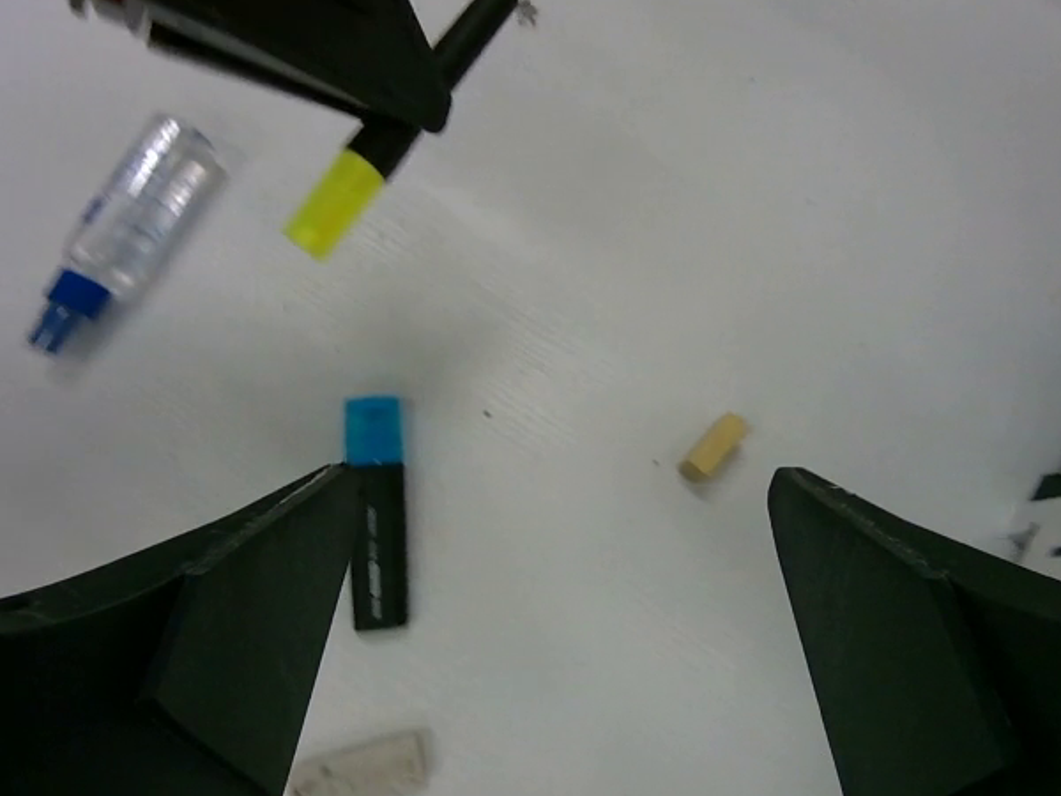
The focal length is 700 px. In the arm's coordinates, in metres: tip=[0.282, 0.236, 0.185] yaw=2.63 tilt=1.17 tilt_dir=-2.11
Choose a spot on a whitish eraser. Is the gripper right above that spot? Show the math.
Whitish eraser: pixel (386, 768)
Where the gripper would land: (537, 552)
Error right in the picture ≈ -0.061 m
Error up in the picture ≈ -0.089 m
Picture right, in the arm's axes = (cos(yaw), sin(yaw)) = (cos(2.63), sin(2.63)) = (-0.872, 0.490)
Picture up, in the arm's axes = (-sin(yaw), cos(yaw)) = (-0.490, -0.872)
Move = error right * picture right + error up * picture up = -0.061 * (-0.872, 0.490) + (-0.089) * (-0.490, -0.872) = (0.097, 0.048) m
Target = tip + move = (0.282, 0.236) + (0.097, 0.048) = (0.379, 0.284) m
Distance to move = sqrt(0.097^2 + 0.048^2) = 0.108 m
Lined up (within 0.02 m)? 0.108 >= 0.02, so no
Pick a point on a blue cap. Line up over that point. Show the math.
Blue cap: pixel (76, 298)
Where the gripper would land: (537, 552)
Error right in the picture ≈ -0.213 m
Error up in the picture ≈ 0.108 m
Picture right, in the arm's axes = (cos(yaw), sin(yaw)) = (cos(2.63), sin(2.63)) = (-0.872, 0.490)
Picture up, in the arm's axes = (-sin(yaw), cos(yaw)) = (-0.490, -0.872)
Move = error right * picture right + error up * picture up = -0.213 * (-0.872, 0.490) + 0.108 * (-0.490, -0.872) = (0.133, -0.199) m
Target = tip + move = (0.282, 0.236) + (0.133, -0.199) = (0.415, 0.037) m
Distance to move = sqrt(0.133^2 + (-0.199)^2) = 0.239 m
Lined up before moving (within 0.02 m)? 0.239 >= 0.02, so no
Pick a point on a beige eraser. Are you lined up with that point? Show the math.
Beige eraser: pixel (725, 436)
Where the gripper would land: (537, 552)
Error right in the picture ≈ 0.087 m
Error up in the picture ≈ 0.053 m
Picture right, in the arm's axes = (cos(yaw), sin(yaw)) = (cos(2.63), sin(2.63)) = (-0.872, 0.490)
Picture up, in the arm's axes = (-sin(yaw), cos(yaw)) = (-0.490, -0.872)
Move = error right * picture right + error up * picture up = 0.087 * (-0.872, 0.490) + 0.053 * (-0.490, -0.872) = (-0.102, -0.004) m
Target = tip + move = (0.282, 0.236) + (-0.102, -0.004) = (0.180, 0.232) m
Distance to move = sqrt((-0.102)^2 + (-0.004)^2) = 0.102 m
Lined up (within 0.02 m)? 0.102 >= 0.02, so no
